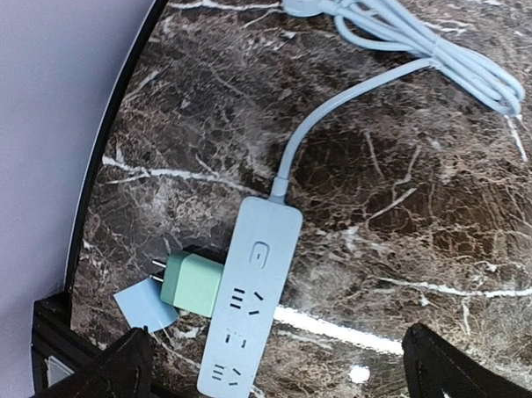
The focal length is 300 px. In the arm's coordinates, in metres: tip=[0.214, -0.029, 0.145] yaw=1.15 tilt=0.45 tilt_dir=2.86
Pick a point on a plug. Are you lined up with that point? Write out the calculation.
Plug: pixel (192, 277)
Spot straight below the gripper: (291, 270)
Offset right in the image ≈ -0.072 m
Offset up in the image ≈ -0.007 m
Image right, in the arm's axes = (cos(yaw), sin(yaw)) = (cos(1.15), sin(1.15)) = (0.408, 0.913)
Image up, in the arm's axes = (-sin(yaw), cos(yaw)) = (-0.913, 0.408)
Move = offset right · image right + offset up · image up = -0.072 · (0.408, 0.913) + (-0.007) · (-0.913, 0.408) = (-0.023, -0.069) m
Target = tip + move = (0.214, -0.029) + (-0.023, -0.069) = (0.191, -0.098) m
Length of the move = √((-0.023)² + (-0.069)²) = 0.073 m
Lined up (within 0.02 m)? 0.073 ≥ 0.02, so no
